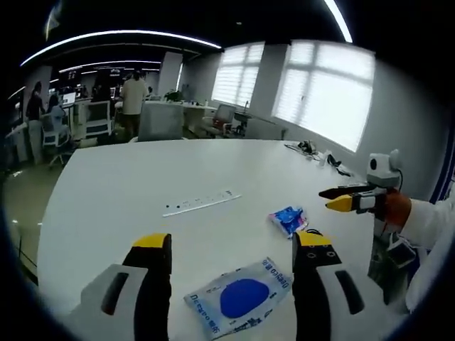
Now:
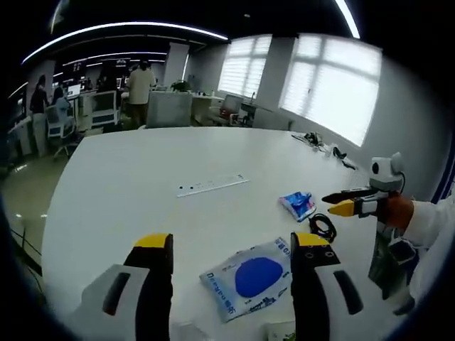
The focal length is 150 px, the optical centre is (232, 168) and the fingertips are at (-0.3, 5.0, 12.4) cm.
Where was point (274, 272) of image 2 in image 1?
[261, 293]
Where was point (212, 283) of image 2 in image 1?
[196, 305]
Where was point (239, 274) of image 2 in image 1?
[224, 296]
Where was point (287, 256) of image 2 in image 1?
[275, 277]
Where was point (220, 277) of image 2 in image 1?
[205, 298]
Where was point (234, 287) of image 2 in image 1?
[219, 308]
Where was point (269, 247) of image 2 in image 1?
[256, 268]
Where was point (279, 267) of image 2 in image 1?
[265, 288]
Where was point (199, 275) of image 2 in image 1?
[183, 296]
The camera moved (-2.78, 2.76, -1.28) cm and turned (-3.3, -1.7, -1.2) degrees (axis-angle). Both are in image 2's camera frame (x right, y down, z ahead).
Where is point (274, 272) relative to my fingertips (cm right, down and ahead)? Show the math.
Same point in image 1: (261, 293)
Lens distortion: too large to triangulate
Estimated depth ≈ 25.0 cm
Right of the camera ≈ 8.9 cm
Down from the camera ≈ 21.7 cm
Offset = (right, down, depth) - fingertips = (8.9, 21.7, 25.0) - (-0.3, 5.0, 12.4) = (9.2, 16.7, 12.6) cm
Would closing now pinch that exact spot? no
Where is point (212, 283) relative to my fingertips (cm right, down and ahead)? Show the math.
Same point in image 1: (196, 305)
Lens distortion: too large to triangulate
Estimated depth ≈ 19.8 cm
Right of the camera ≈ -3.3 cm
Down from the camera ≈ 19.5 cm
Offset = (right, down, depth) - fingertips = (-3.3, 19.5, 19.8) - (-0.3, 5.0, 12.4) = (-3.0, 14.5, 7.4) cm
Would closing now pinch that exact spot? no
